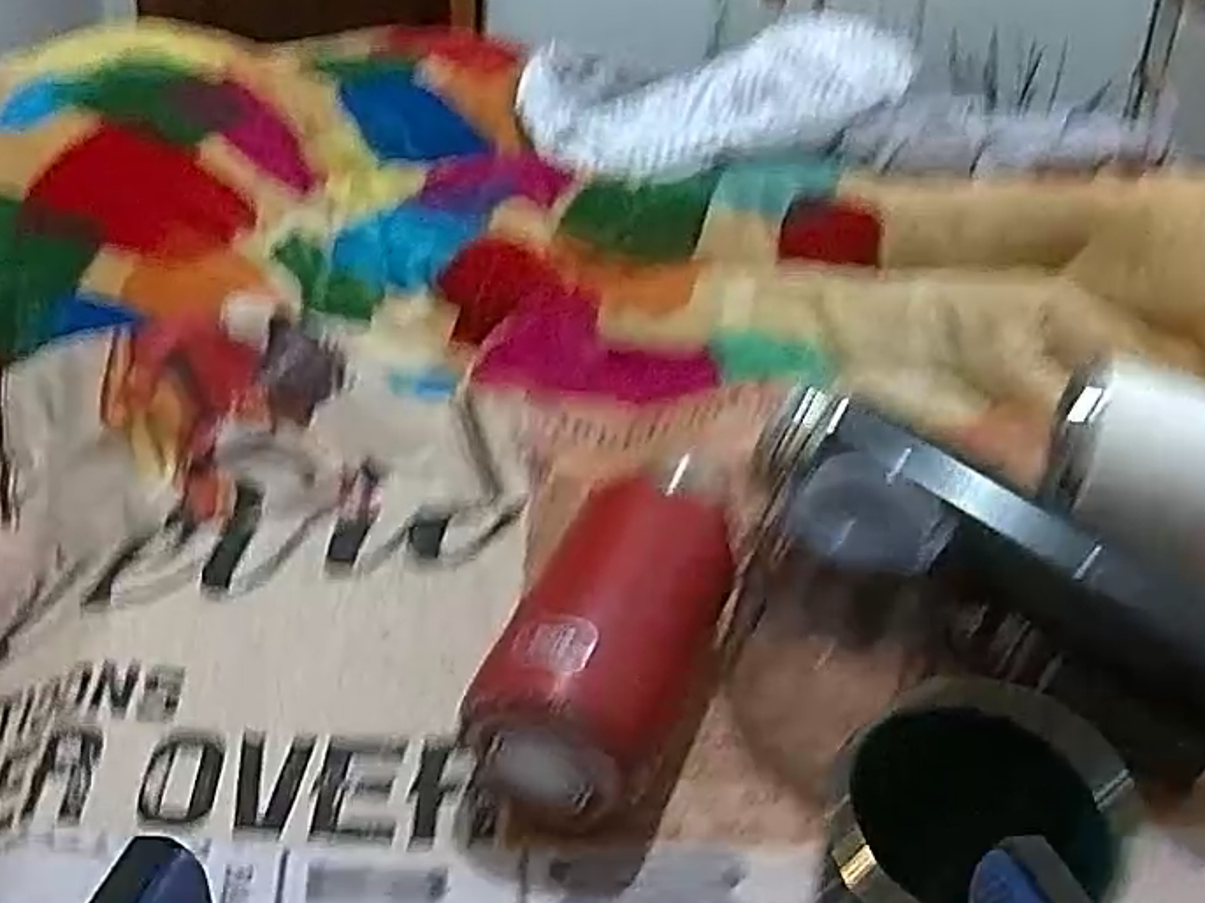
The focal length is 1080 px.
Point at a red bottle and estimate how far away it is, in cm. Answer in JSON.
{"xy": [584, 687], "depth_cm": 29.5}
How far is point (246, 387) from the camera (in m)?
0.565
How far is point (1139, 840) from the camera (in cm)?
32.1
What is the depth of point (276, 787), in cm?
33.6
